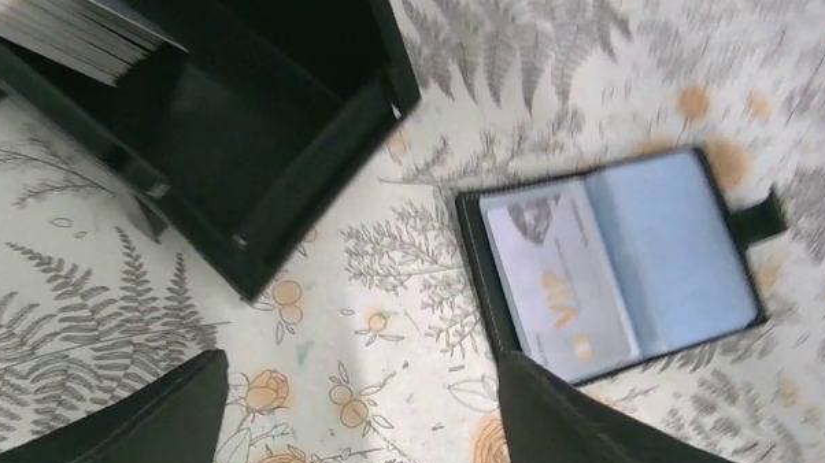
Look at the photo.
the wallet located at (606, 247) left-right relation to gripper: right
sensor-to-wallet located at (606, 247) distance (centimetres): 29.1
